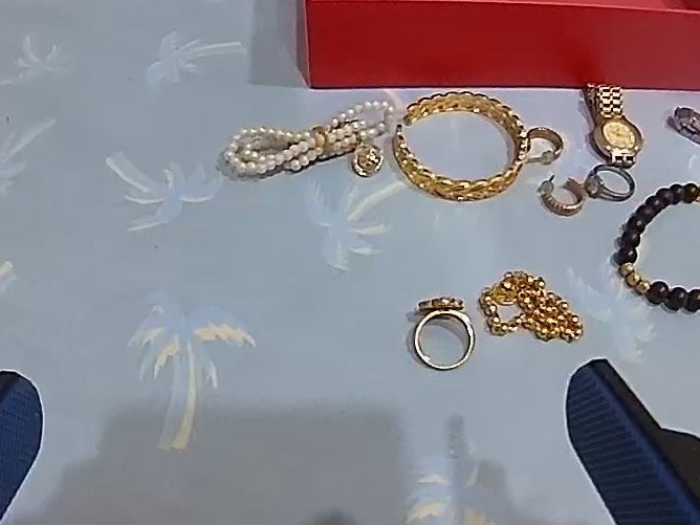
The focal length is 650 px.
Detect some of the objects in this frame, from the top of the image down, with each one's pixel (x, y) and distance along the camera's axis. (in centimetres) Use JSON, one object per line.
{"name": "gold wristwatch", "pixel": [613, 136], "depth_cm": 26.1}
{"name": "gold bangle", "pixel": [541, 146], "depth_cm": 26.9}
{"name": "pearl necklace", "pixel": [252, 152], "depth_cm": 26.7}

